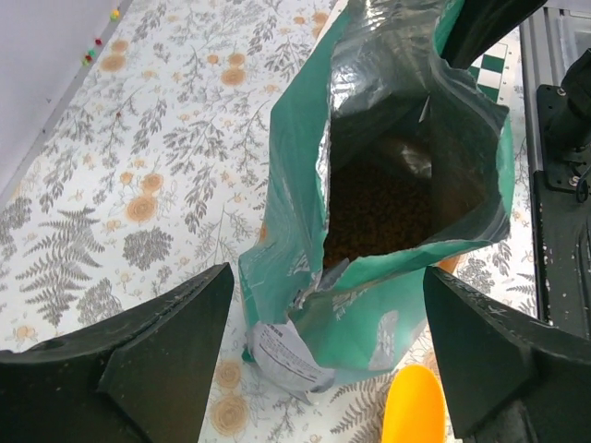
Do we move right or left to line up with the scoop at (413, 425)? It's right for the scoop at (413, 425).
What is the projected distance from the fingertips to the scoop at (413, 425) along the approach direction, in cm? About 2.1 centimeters, forward only.
